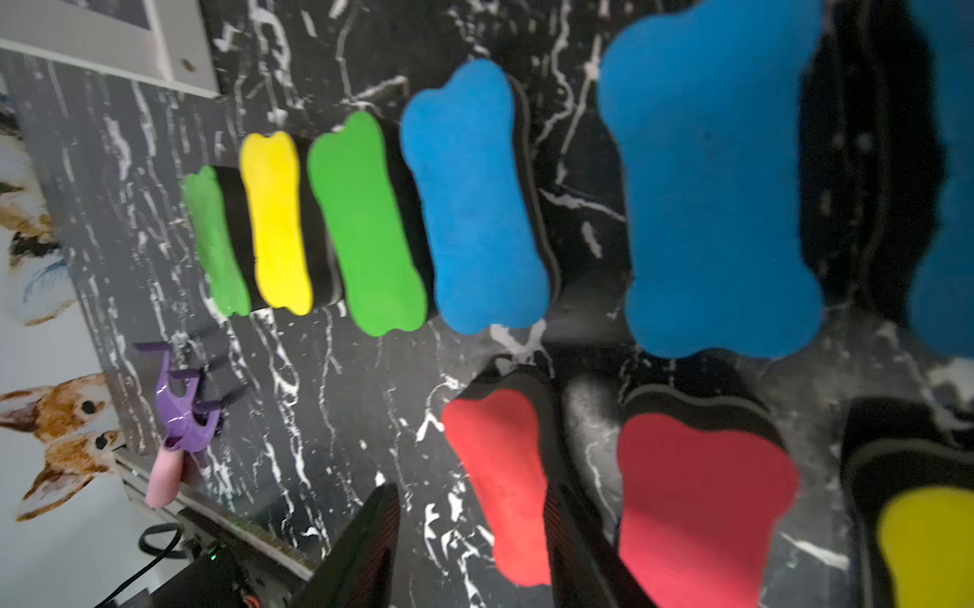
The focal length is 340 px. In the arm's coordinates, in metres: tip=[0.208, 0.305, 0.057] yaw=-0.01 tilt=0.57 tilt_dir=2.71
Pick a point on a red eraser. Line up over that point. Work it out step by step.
Red eraser: at (499, 462)
Going straight down, the gripper lands at: (508, 455)
Gap right in the picture: about -0.004 m
Gap up in the picture: about -0.004 m
Picture right, in the arm's axes = (cos(yaw), sin(yaw)) = (cos(-0.01), sin(-0.01)) = (1.000, -0.010)
Picture up, in the arm's axes = (-sin(yaw), cos(yaw)) = (0.010, 1.000)
Move = gap right * picture right + gap up * picture up = -0.004 * (1.000, -0.010) + (-0.004) * (0.010, 1.000) = (-0.004, -0.004) m
New position = tip + move = (0.208, 0.305) + (-0.004, -0.004) = (0.204, 0.301) m
Length of the move = sqrt((-0.004)^2 + (-0.004)^2) = 0.006 m
Lined up to begin with (within 0.02 m)? 0.006 < 0.02, so yes
